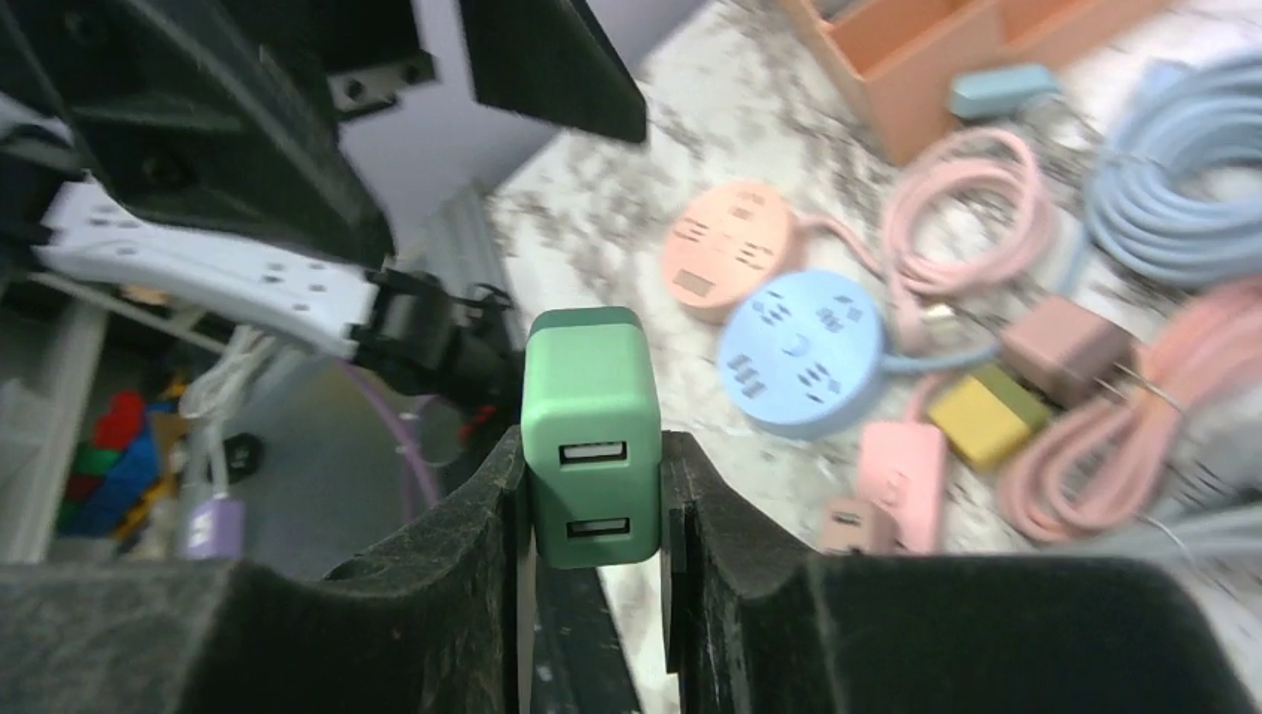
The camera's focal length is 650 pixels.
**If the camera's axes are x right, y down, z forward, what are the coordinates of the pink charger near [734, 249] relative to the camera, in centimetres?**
7.2, -8.2, 47.1

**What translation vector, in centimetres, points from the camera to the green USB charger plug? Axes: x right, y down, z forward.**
-0.8, 0.6, 11.7

